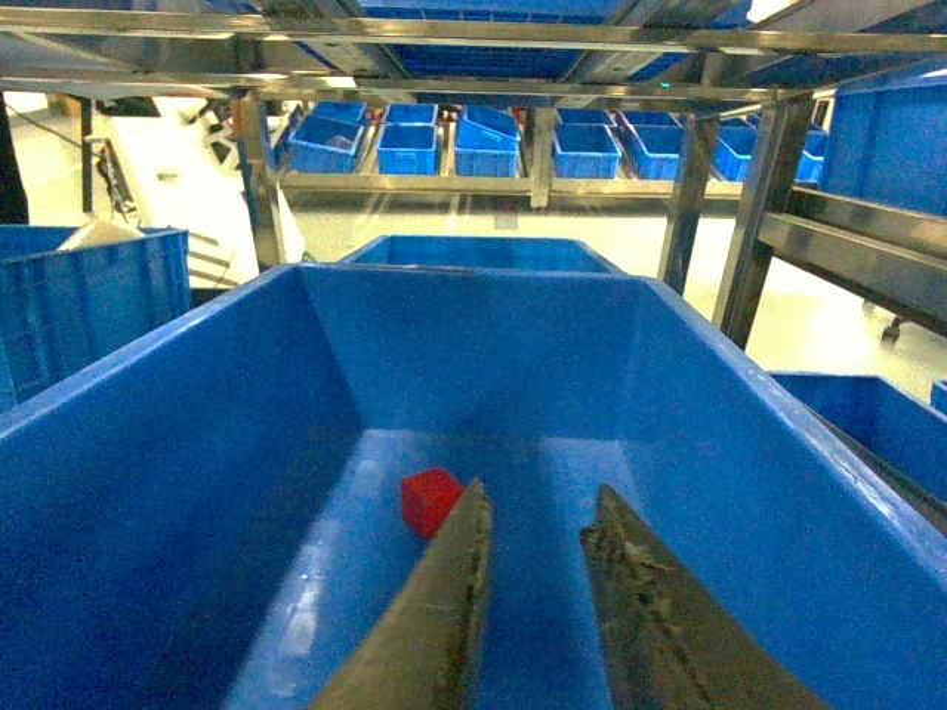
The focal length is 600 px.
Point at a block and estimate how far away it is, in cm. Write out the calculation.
Position in the image: (431, 500)
Opposite edges: (406, 525), (444, 470)
Size in the image = √((444 - 406)² + (525 - 470)²) = 67 px
True size ≈ 5.1 cm
Depth = focal length · true size / size in the image = 600 · 5.1 / 67 = 45.7 cm
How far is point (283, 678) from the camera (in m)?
0.329
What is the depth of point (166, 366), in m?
0.340
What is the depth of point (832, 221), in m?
0.750
